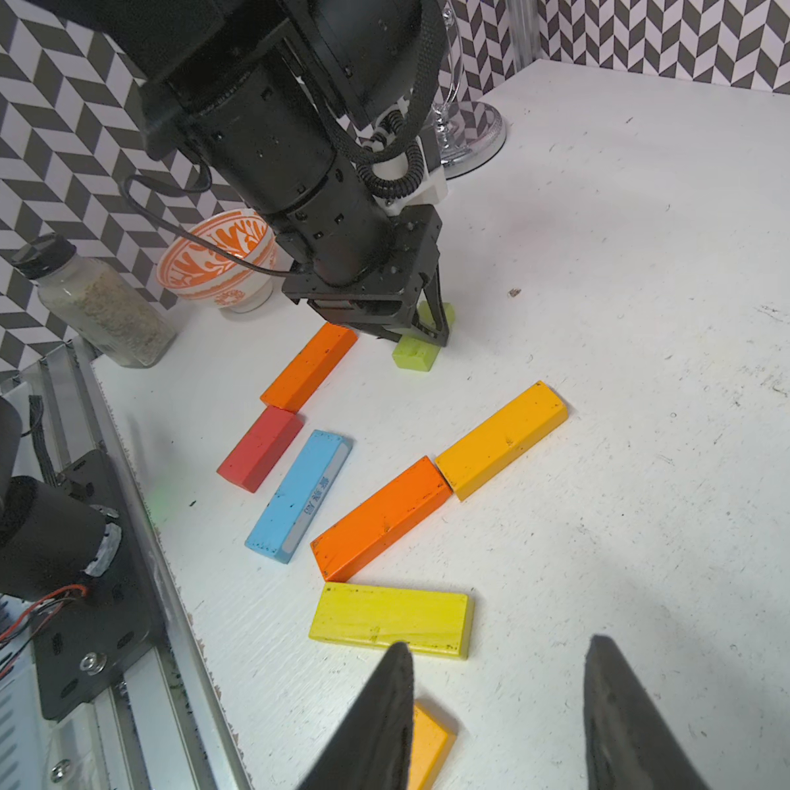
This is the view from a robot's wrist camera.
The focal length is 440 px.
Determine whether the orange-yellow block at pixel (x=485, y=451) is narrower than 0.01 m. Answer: No.
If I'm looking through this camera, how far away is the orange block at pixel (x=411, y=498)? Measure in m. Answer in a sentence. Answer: Relative to the camera, the orange block at pixel (x=411, y=498) sits at a depth of 0.273 m.
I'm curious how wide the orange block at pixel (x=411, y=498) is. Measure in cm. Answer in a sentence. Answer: The true width of the orange block at pixel (x=411, y=498) is 3.0 cm.
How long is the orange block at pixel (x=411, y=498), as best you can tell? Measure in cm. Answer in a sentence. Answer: Measured along its longest side, the orange block at pixel (x=411, y=498) is about 8.9 cm.
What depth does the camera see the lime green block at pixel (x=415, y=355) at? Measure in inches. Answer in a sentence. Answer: Relative to the camera, the lime green block at pixel (x=415, y=355) sits at a depth of 13.3 in.
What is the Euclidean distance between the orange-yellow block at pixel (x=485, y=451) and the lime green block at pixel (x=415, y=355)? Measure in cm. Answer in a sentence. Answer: The orange-yellow block at pixel (x=485, y=451) and the lime green block at pixel (x=415, y=355) are 10.0 cm apart.
